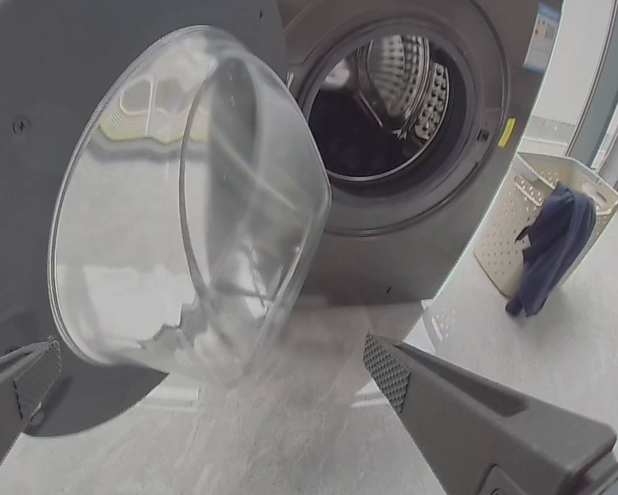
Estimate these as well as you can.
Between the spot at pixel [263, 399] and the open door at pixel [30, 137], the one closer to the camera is the open door at pixel [30, 137].
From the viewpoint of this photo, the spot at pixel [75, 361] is 18.1 centimetres away.
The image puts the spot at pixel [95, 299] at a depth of 17.3 centimetres.
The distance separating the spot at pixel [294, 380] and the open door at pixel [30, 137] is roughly 67.7 centimetres.
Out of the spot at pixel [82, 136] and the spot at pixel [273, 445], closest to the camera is the spot at pixel [82, 136].
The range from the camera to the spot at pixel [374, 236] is 68.6 centimetres.
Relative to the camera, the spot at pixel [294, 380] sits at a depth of 68.6 centimetres.
